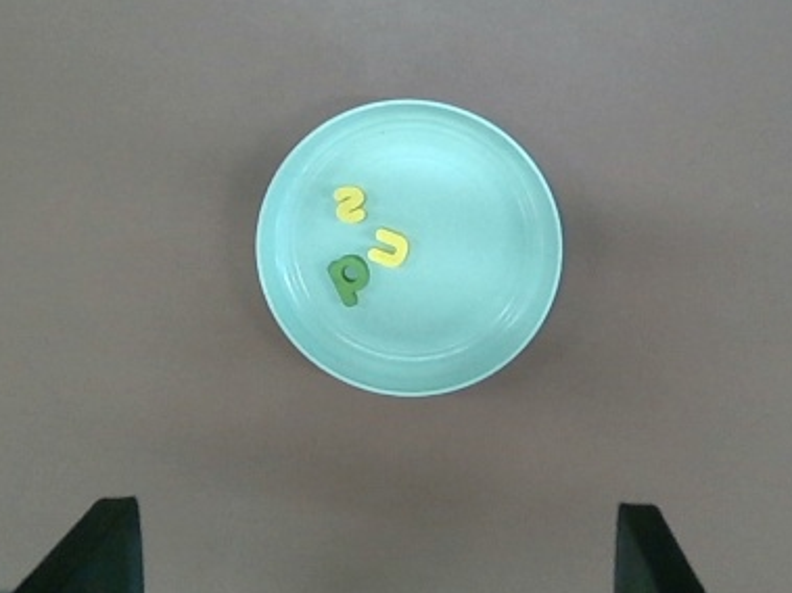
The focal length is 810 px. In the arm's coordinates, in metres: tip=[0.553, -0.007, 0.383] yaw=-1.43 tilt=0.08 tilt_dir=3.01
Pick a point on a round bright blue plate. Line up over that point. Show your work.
Round bright blue plate: pixel (431, 322)
Where the gripper would land: (429, 212)
Error right in the picture ~ 0.001 m
Error up in the picture ~ -0.075 m
Picture right, in the arm's axes = (cos(yaw), sin(yaw)) = (cos(-1.43), sin(-1.43)) = (0.140, -0.990)
Picture up, in the arm's axes = (-sin(yaw), cos(yaw)) = (0.990, 0.140)
Move = error right * picture right + error up * picture up = 0.001 * (0.140, -0.990) + (-0.075) * (0.990, 0.140) = (-0.074, -0.011) m
New position = tip + move = (0.553, -0.007) + (-0.074, -0.011) = (0.479, -0.018) m
Length of the move = sqrt((-0.074)**2 + (-0.011)**2) = 0.075 m
Already lined up (within 0.02 m)? 0.075 >= 0.02, so no
